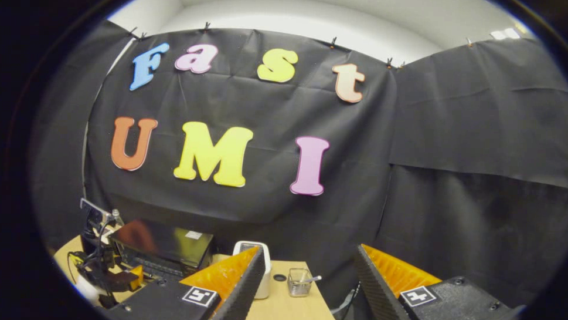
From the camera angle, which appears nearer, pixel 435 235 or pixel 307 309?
pixel 307 309

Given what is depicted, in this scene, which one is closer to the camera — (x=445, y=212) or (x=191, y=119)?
(x=445, y=212)

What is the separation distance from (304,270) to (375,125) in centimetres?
92.5

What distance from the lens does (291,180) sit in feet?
2.906

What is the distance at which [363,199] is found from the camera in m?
0.932

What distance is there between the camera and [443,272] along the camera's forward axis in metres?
0.386

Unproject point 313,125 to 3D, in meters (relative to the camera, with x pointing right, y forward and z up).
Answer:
(0.145, 0.937, 0.197)

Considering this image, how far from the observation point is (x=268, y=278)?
0.487 metres

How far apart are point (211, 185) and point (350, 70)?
3.533 feet

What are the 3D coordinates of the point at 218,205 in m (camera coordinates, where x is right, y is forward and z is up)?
(-0.313, 0.825, -0.232)

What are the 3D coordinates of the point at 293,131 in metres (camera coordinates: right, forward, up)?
(0.047, 0.914, 0.157)

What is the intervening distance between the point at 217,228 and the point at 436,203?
1.000 m

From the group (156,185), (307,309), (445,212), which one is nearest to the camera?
(307,309)

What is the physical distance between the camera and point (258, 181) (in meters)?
0.867

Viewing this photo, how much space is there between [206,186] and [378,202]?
90.6 cm

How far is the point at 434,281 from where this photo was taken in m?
0.057

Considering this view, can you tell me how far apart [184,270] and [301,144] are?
768mm

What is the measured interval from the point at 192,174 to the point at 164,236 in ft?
1.250

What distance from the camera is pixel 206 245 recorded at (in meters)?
0.504

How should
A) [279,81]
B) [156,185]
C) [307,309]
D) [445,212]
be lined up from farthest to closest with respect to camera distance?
[279,81], [156,185], [445,212], [307,309]

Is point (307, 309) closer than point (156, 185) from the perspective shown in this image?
Yes

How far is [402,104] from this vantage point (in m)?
0.926

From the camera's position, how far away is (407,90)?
887 mm
